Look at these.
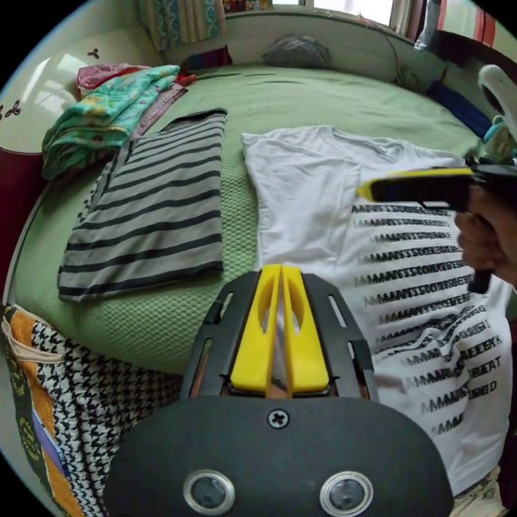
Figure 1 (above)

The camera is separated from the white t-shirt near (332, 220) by 9.9 inches.
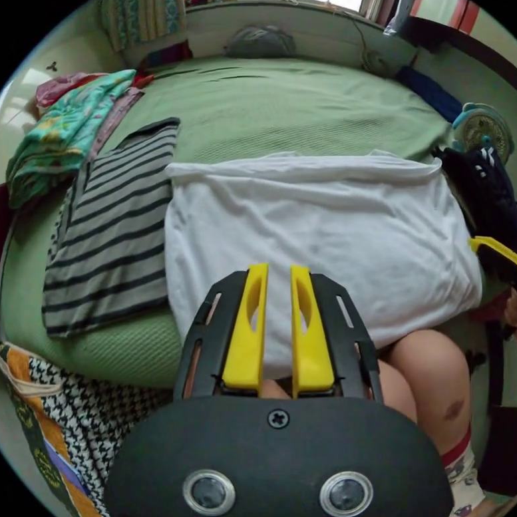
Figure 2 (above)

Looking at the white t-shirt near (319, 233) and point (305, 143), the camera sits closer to the white t-shirt near (319, 233).
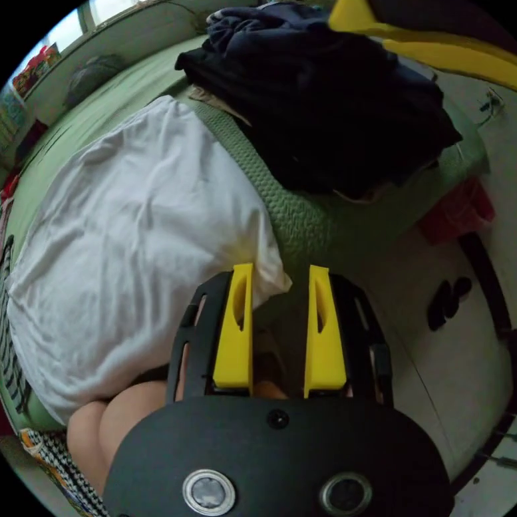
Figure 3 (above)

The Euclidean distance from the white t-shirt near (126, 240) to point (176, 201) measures 3.0 inches.
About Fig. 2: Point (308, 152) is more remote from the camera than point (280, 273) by 3.5 inches.
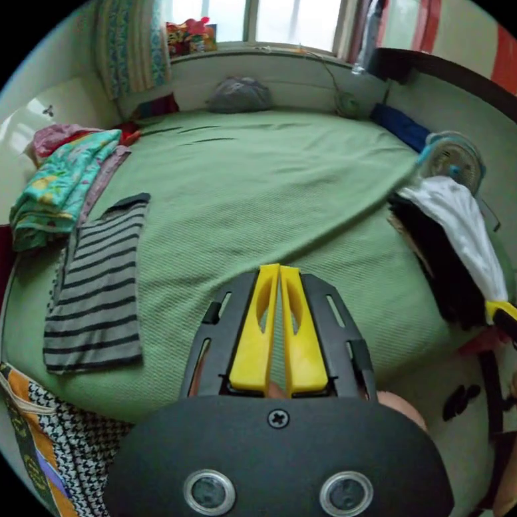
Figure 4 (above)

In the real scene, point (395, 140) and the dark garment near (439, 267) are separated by 48.7 inches, point to point.
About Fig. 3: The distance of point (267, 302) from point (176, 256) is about 4.2 inches.
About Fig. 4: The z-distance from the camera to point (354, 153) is 28.9 inches.
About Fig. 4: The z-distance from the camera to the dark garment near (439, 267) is 12.5 inches.
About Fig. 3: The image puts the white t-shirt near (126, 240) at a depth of 7.7 inches.
